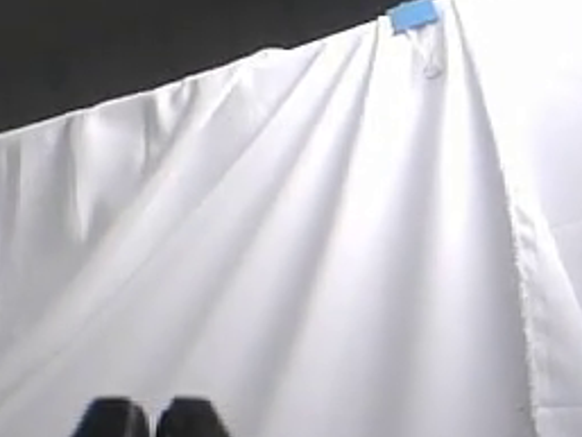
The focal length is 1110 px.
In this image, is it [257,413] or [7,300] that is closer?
[257,413]

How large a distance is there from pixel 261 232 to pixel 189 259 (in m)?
0.087

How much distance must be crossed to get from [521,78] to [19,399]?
652 millimetres

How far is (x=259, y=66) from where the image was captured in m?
1.276

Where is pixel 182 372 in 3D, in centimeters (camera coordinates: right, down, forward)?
(-11.9, 17.0, 122.2)

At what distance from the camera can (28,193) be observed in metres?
1.299

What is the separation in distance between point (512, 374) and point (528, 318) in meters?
0.059

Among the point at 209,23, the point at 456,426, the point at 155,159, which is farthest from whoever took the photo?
the point at 209,23

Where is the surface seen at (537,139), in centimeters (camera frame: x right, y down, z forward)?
(25.2, -8.2, 120.9)

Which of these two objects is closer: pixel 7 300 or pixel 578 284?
pixel 578 284

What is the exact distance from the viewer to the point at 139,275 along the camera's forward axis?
1245 millimetres

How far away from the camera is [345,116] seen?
1239 millimetres

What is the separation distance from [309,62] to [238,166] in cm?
14.2

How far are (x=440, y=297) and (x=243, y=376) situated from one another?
22.3cm

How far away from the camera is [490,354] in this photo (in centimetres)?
116.8

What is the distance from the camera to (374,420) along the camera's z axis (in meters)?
1.179

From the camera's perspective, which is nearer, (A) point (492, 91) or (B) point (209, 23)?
(A) point (492, 91)

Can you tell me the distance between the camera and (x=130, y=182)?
1275 mm

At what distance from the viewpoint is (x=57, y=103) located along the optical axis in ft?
14.247

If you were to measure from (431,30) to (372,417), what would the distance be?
42.3cm

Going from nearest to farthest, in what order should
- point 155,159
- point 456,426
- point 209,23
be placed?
point 456,426 < point 155,159 < point 209,23

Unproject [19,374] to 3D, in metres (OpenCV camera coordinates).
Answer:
(-0.309, 0.179, 1.248)

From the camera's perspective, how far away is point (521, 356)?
1163 mm
